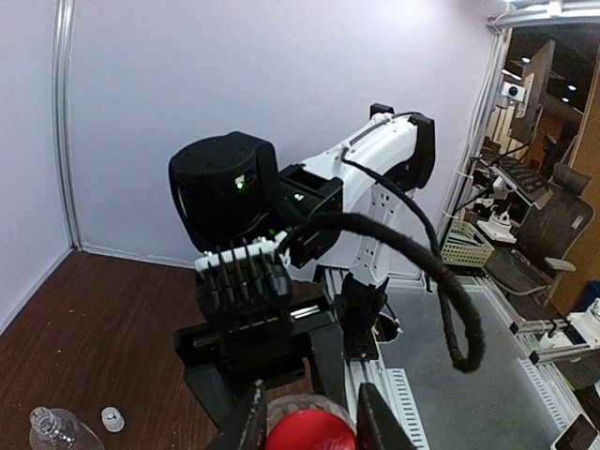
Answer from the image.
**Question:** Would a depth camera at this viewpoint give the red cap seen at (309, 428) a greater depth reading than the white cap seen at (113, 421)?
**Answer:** No.

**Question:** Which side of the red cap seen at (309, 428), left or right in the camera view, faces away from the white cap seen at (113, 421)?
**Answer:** Right.

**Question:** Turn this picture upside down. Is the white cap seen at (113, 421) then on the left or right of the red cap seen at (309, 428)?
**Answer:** Right.

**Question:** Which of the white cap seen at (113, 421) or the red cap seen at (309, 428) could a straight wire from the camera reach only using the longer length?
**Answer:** The white cap.

